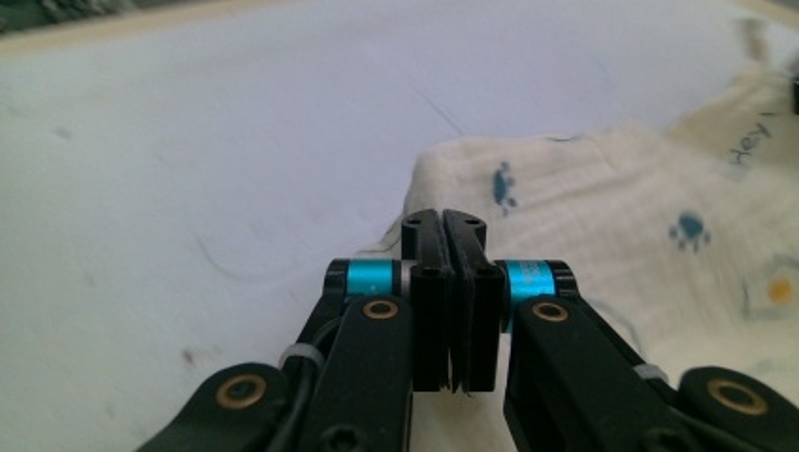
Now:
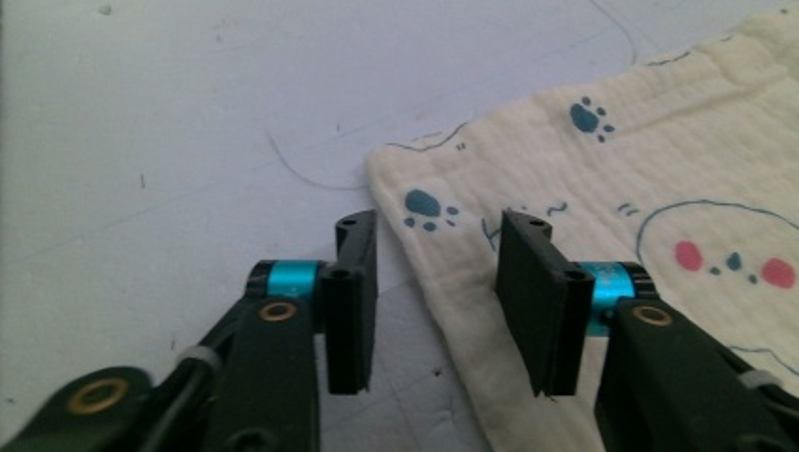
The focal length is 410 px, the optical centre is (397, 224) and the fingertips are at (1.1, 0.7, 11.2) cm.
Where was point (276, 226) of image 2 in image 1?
[201, 311]
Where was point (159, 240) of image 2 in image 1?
[101, 327]
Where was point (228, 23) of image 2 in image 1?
[167, 143]
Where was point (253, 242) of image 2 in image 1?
[182, 324]
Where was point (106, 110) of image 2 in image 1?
[57, 217]
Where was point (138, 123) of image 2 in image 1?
[86, 228]
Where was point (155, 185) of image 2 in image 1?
[100, 281]
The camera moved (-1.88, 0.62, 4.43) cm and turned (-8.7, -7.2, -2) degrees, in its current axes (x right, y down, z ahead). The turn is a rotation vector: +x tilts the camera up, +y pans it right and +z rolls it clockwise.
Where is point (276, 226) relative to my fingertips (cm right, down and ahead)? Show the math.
Match in image 1: (201, 311)
Lens distortion: small
With the camera's turn undone = (201, 311) rotated by (8.7, 7.2, 2) degrees = (262, 239)
Parallax in x = 262 - 276 = -14 px
Pixels from centre = 262 - 397 = -135 px
Depth = (focal length * move right - pixels from centre * move ahead) / parallax = (410 * (-1.88) - (-135) * 4.43) / (-14) = (-770.8 - (-598.05)) / (-14) = -172.75 / (-14) = 12.3 cm
Right of the camera = (x - centre x) * depth / focal length = (276 - 397) * 12.3 / 410 = -3.6 cm
Down from the camera = (y - centre y) * depth / focal length = (226 - 224) * 12.3 / 410 = 0.1 cm
From the fingertips = (right, down, depth) - fingertips = (-3.6, 0.1, 12.3) - (1.1, 0.7, 11.2) = (-4.7, -0.6, 1.1) cm
Would closing now pinch that exact spot? maybe
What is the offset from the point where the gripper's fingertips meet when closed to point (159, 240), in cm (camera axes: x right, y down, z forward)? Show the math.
Match in image 1: (101, 327)
Lens distortion: small, but the parallax is too slight for a reliable depth
Estimated depth ~ 11.9 cm
Right of the camera = (x - centre x) * depth / focal length = (159 - 397) * 11.9 / 410 = -6.9 cm
Down from the camera = (y - centre y) * depth / focal length = (240 - 224) * 11.9 / 410 = 0.5 cm
From the fingertips = (right, down, depth) - fingertips = (-6.9, 0.5, 11.9) - (1.1, 0.7, 11.2) = (-8.0, -0.2, 0.7) cm
Would closing now pinch that exact spot? no
